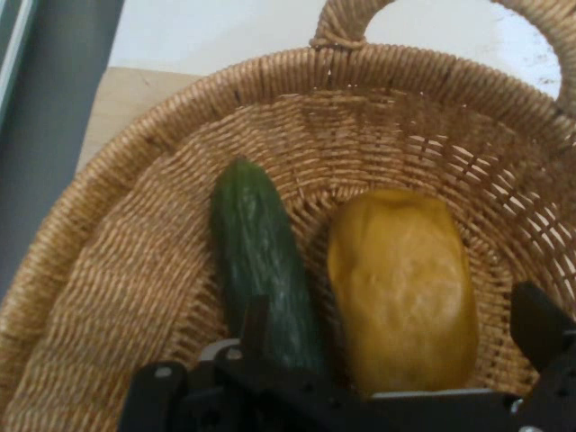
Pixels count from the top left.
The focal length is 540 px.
<question>Which is nearer to us in this shot, the cucumber at pixel (259, 256) or the spot at (275, 185)?</question>
<answer>cucumber at pixel (259, 256)</answer>
<question>How much distance separates the camera from the wicker basket at pixel (118, 269)? (Unit: centimeters)</question>
<answer>25.1</answer>
<question>Not the pixel distance, the real one: how far is the wicker basket at pixel (118, 269) from the cucumber at pixel (259, 256)? (Unit: centimeters)</question>
<answer>6.9</answer>
<question>Would you say the spot at (189, 328) sits under 10 cm away from the camera?</question>
<answer>no</answer>
